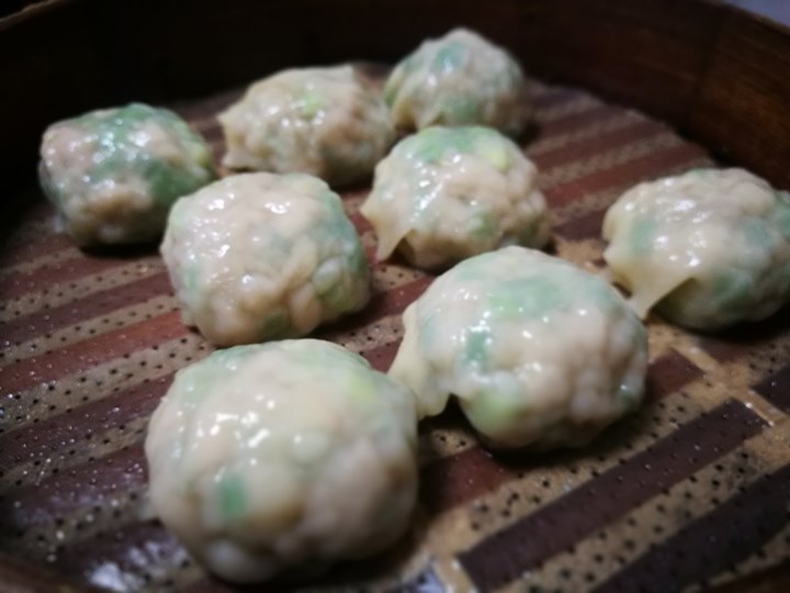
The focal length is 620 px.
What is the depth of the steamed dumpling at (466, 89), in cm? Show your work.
Opposite edges: (383, 88), (526, 88)
Physical size ≈ 5.2 cm
Size in pixels = 526 - 383 = 143 px
Distance from the camera = focal length · physical size / size in pixels = 620 · 5.2 / 143 = 22.5 cm
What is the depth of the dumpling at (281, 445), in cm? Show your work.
Opposite edges: (146, 459), (417, 459)
Physical size ≈ 4.7 cm
Size in pixels = 417 - 146 = 271 px
Distance from the camera = focal length · physical size / size in pixels = 620 · 4.7 / 271 = 10.8 cm
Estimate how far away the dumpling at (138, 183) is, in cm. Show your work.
Opposite edges: (38, 174), (215, 174)
Physical size ≈ 4.9 cm
Size in pixels = 215 - 38 = 177 px
Distance from the camera = focal length · physical size / size in pixels = 620 · 4.9 / 177 = 17.2 cm
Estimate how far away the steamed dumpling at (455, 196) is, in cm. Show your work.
Opposite edges: (360, 208), (548, 208)
Physical size ≈ 5.1 cm
Size in pixels = 548 - 360 = 188 px
Distance from the camera = focal length · physical size / size in pixels = 620 · 5.1 / 188 = 16.8 cm
